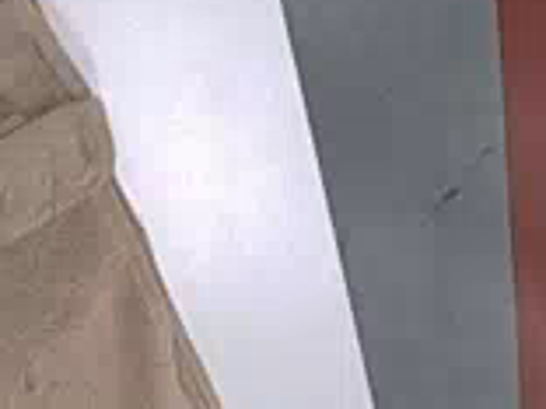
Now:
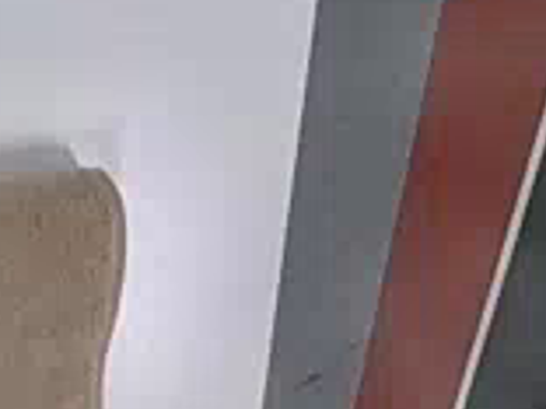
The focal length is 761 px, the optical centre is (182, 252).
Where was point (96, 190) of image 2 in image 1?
out of view
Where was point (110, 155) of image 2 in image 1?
out of view
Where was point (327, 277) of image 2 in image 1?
[434, 80]
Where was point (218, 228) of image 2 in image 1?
out of view
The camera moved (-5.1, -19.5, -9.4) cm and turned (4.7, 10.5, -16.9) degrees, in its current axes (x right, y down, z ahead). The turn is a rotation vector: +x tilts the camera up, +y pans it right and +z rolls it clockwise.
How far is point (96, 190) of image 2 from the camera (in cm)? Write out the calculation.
Match in image 1: out of view, so can't triangulate
Depth by eye ≈ 33.6 cm
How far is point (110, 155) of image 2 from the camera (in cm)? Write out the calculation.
Match in image 1: out of view, so can't triangulate
Depth by eye ≈ 36.8 cm
